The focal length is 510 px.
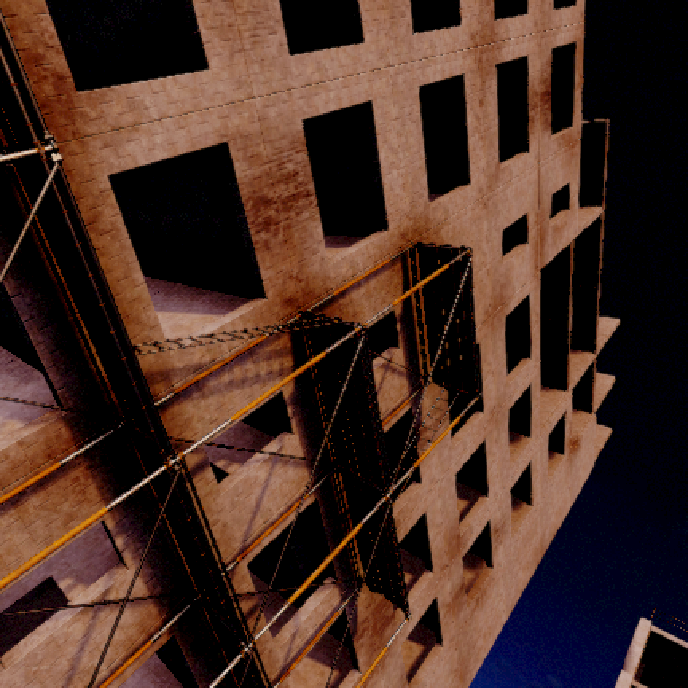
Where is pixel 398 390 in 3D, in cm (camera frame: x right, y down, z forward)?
(144, 123, 1384)

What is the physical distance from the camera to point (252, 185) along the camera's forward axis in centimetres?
880

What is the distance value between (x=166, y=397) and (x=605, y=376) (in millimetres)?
31502

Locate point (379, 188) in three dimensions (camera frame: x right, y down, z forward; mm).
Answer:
(812, -3597, 11700)

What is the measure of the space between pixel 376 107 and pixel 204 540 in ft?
29.9

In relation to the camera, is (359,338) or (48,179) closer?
(48,179)

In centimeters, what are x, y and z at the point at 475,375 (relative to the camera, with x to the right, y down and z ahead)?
(327, 75, 1311)

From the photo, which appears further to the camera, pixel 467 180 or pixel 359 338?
pixel 467 180

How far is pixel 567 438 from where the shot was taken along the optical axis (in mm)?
26964

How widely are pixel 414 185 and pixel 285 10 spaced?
5.08 m

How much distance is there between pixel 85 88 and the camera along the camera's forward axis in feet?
36.8

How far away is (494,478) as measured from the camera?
2033 centimetres

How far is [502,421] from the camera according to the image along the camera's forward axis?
65.1 ft

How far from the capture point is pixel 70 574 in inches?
401

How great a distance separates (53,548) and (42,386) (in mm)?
4211

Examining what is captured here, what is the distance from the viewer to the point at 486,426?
739 inches

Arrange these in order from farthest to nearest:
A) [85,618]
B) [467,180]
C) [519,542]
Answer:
[519,542] > [467,180] > [85,618]

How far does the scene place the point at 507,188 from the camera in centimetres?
1638

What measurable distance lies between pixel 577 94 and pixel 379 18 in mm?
12125

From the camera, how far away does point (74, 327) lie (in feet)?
22.8

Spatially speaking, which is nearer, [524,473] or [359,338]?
[359,338]

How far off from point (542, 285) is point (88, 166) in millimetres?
21421

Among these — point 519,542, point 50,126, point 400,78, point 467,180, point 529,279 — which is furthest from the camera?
point 519,542
